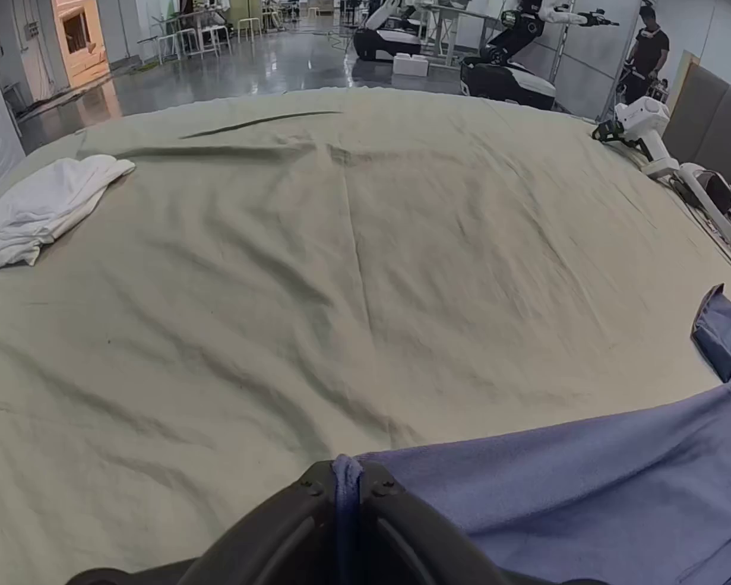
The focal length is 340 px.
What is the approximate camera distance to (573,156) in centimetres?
53.5

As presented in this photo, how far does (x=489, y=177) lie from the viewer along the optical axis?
0.411 m

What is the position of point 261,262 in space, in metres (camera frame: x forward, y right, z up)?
(0.273, -0.087, 0.026)

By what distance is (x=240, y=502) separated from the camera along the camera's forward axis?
0.151m

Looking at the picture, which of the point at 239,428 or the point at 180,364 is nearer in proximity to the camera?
the point at 239,428

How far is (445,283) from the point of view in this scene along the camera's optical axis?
27.2 cm

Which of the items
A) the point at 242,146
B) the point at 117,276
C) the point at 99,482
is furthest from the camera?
the point at 242,146

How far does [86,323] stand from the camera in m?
0.220

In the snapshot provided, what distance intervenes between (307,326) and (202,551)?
161 mm

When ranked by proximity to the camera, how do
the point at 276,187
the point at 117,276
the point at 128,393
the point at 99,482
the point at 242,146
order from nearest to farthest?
the point at 99,482, the point at 128,393, the point at 117,276, the point at 276,187, the point at 242,146

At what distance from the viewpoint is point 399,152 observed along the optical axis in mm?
433

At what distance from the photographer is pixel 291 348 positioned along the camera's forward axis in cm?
22.1

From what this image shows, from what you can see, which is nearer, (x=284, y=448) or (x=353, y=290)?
(x=284, y=448)

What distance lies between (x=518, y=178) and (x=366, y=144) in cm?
21.5

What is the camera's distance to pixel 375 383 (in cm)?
20.8

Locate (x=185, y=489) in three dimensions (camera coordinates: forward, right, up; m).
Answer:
(0.151, -0.103, -0.111)

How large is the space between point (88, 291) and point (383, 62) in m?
3.733

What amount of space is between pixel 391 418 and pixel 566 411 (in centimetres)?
12.8

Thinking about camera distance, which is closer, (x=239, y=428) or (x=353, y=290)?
(x=239, y=428)

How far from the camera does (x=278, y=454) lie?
17.3 centimetres

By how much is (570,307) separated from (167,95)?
3521mm

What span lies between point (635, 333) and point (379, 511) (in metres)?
0.317

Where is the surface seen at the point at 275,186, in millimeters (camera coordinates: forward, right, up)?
(356, -98, 120)
